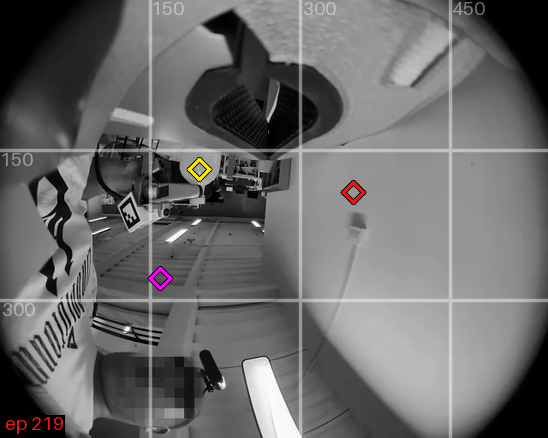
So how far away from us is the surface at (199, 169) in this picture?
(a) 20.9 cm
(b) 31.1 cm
a
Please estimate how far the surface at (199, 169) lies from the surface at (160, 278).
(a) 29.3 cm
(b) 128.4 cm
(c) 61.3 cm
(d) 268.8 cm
d
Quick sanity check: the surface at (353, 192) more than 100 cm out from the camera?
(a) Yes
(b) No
b
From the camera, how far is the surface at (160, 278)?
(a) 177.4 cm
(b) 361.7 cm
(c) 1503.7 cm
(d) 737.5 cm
a
